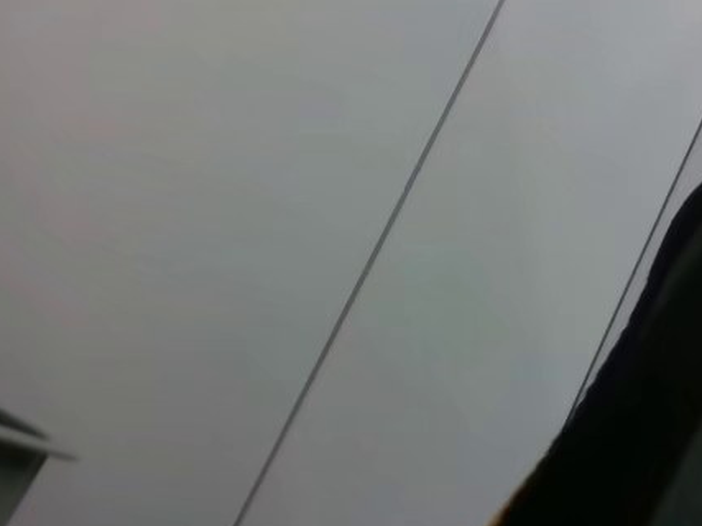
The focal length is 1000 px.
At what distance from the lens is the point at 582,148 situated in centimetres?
81.2

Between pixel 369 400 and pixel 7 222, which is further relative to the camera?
pixel 369 400

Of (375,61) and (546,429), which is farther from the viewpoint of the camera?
(546,429)

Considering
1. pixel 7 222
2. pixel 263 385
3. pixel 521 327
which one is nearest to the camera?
pixel 7 222

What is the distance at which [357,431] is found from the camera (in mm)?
677

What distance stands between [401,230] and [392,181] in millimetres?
36

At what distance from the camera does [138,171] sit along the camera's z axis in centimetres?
52.8

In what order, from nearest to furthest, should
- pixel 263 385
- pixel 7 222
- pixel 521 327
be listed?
pixel 7 222
pixel 263 385
pixel 521 327

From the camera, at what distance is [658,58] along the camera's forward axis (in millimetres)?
872

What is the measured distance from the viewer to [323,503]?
0.663m

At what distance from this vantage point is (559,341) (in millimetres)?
846

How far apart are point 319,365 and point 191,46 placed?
0.217 meters

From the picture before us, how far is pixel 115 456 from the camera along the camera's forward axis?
0.547 meters

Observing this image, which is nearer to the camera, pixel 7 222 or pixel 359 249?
pixel 7 222

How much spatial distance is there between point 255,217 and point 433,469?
0.886 ft

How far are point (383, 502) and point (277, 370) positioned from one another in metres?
0.157

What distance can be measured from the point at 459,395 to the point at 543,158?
0.638ft

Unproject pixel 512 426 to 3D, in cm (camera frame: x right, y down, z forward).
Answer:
(13.3, 13.5, 81.8)

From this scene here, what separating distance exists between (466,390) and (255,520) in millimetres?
210

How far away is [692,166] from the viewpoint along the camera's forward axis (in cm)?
94.6

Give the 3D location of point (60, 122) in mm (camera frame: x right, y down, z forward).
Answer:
(-140, -67, 495)

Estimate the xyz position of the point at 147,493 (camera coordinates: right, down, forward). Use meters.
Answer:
(-0.114, 0.130, 0.564)

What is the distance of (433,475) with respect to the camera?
0.747 metres
